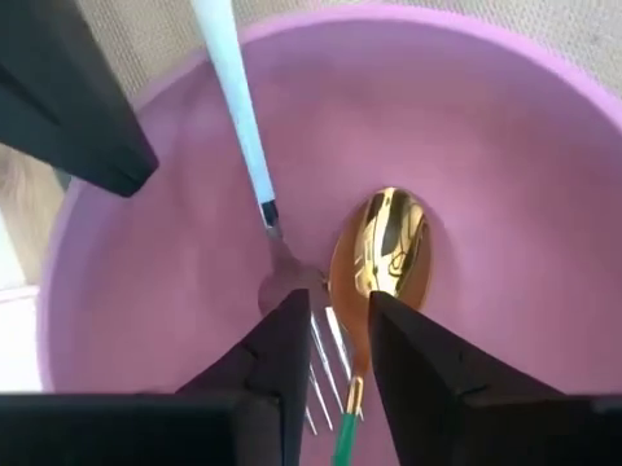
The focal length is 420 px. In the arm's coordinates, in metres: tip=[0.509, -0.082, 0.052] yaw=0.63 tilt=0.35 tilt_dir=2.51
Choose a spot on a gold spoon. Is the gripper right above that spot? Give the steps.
Gold spoon: at (388, 253)
Where the gripper would land: (342, 288)
Offset right in the image ≈ 0.014 m
Offset up in the image ≈ 0.013 m
Image right, in the arm's axes = (cos(yaw), sin(yaw)) = (cos(0.63), sin(0.63)) = (0.808, 0.589)
Image up, in the arm's axes = (-sin(yaw), cos(yaw)) = (-0.589, 0.808)
Move = offset right × image right + offset up × image up = 0.014 × (0.808, 0.589) + 0.013 × (-0.589, 0.808) = (0.004, 0.019) m
Goal = tip + move = (0.509, -0.082) + (0.004, 0.019) = (0.513, -0.063) m
Length of the move = √(0.004² + 0.019²) = 0.019 m
Lined up (within 0.02 m)? 0.019 < 0.02, so yes
